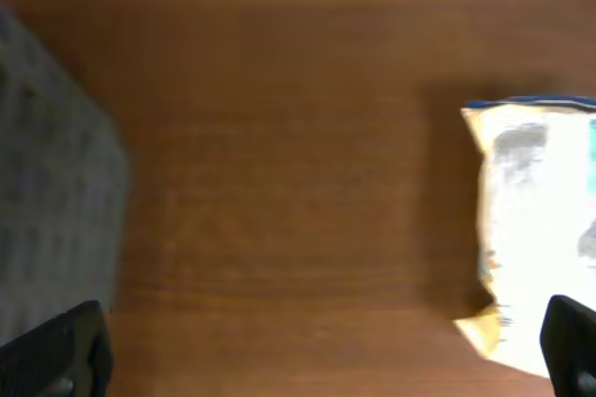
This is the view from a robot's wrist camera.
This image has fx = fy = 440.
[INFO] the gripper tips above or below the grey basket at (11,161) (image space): below
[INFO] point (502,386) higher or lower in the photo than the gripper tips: lower
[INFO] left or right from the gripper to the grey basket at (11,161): left
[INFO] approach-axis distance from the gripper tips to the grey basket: 112 mm
